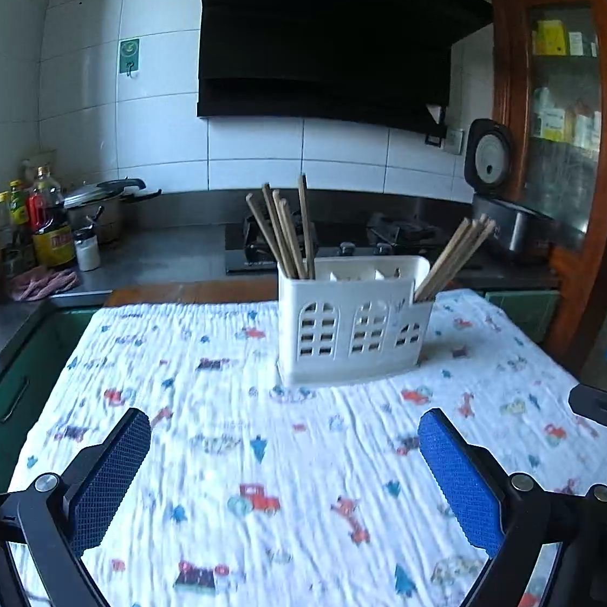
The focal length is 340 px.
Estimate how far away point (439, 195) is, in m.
1.229
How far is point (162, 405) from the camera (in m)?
0.371
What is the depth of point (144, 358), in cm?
44.7
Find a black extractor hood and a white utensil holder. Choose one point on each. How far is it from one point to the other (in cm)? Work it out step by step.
Black extractor hood: pixel (354, 44), depth ≈ 81.1 cm
White utensil holder: pixel (351, 325), depth ≈ 37.3 cm
Gap in the image plane ≈ 92.5 cm
Depth gap = 81.1 - 37.3 = 43.8 cm
Total distance = √(gap in the image plane² + depth gap²) = √(92.5² + 43.8²) = 102.3 cm
